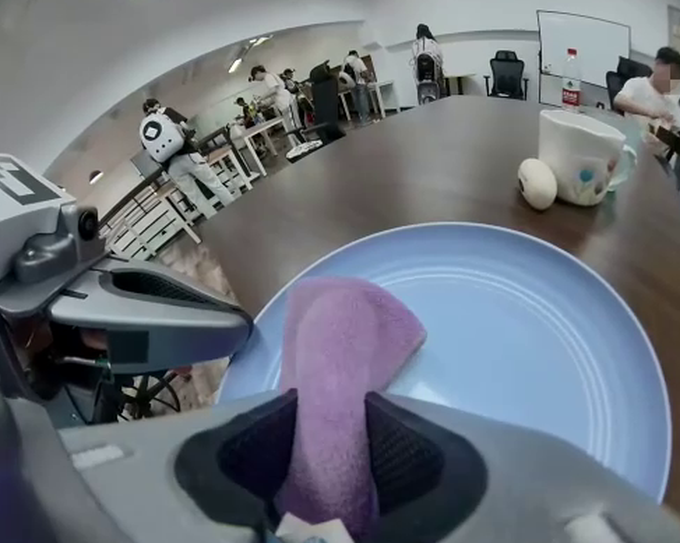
Operator: Let me know whether the spot at (510, 331) is farther from the camera than 20 cm.
Robot: no
Operator: Work out whether the spot at (291, 376) or the spot at (469, 173) is the more distant one.
Robot: the spot at (469, 173)
Operator: Let me know whether the cloth at (345, 342) is farther from the camera than 4.6 cm.
Robot: yes
Operator: Is the gap between the camera and the spot at (476, 291) smaller than 9 cm?
Robot: no
Operator: The spot at (285, 176) — depth?
Robot: 46.1 cm
Operator: In this picture, how far from the camera is the spot at (488, 388)?
Robot: 9.5 cm
Operator: What depth would a depth sensor at the camera report for the spot at (492, 277)?
Robot: 13.0 cm
